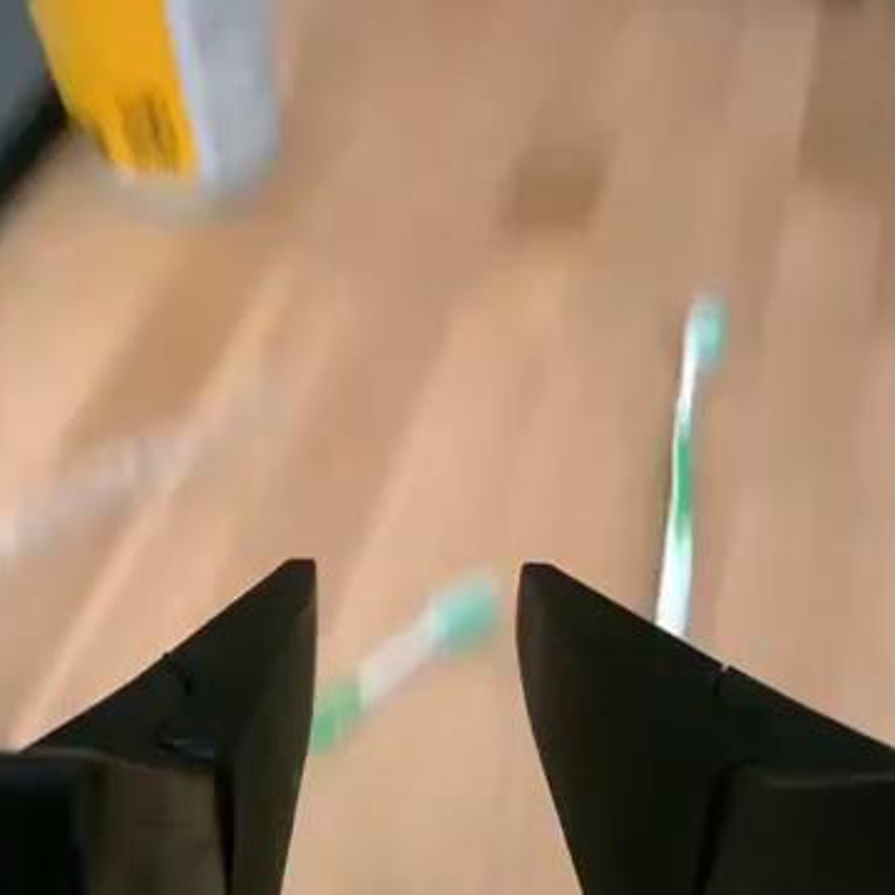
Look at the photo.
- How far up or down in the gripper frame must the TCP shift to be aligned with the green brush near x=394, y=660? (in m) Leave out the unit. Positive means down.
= +0.124
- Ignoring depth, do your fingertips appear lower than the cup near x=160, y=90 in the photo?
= yes
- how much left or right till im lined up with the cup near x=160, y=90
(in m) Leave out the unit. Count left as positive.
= +0.092
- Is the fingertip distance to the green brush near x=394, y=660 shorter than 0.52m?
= yes
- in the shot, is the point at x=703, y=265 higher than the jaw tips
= yes
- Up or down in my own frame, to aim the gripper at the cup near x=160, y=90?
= up
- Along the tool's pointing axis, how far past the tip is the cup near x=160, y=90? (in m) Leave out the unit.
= 0.297
